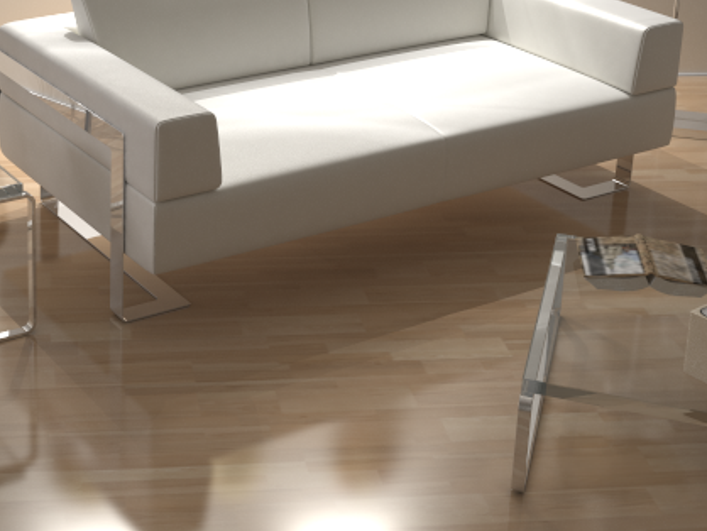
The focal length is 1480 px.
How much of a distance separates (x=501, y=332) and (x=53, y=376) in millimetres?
1114

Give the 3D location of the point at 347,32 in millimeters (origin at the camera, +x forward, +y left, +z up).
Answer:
(4396, 13, 687)

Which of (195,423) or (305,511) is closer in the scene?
(305,511)

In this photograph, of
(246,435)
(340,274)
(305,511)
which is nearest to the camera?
(305,511)

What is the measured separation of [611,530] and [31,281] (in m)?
1.43

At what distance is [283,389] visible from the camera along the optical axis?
3.49 meters

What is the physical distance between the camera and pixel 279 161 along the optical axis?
370 cm

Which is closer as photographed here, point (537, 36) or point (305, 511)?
point (305, 511)

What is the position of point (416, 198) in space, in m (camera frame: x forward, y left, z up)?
(3.96, -0.16, 0.18)

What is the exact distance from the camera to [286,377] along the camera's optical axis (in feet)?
11.6

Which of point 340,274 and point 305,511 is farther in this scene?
point 340,274

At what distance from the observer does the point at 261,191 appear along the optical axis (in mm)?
3626

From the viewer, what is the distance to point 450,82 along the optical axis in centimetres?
427

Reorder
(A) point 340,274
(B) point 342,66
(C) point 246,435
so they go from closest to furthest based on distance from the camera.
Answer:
(C) point 246,435, (A) point 340,274, (B) point 342,66

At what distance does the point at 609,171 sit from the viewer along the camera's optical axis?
15.8 ft

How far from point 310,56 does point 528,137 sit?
69 cm

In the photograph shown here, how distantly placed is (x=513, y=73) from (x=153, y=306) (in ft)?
4.33

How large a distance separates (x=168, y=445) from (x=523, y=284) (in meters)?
1.21

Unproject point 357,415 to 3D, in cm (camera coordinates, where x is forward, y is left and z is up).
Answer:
(342, 0, -32)

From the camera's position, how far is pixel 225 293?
389 centimetres

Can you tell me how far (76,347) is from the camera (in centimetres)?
359

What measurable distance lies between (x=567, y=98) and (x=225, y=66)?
97 centimetres

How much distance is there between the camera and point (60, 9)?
511 cm
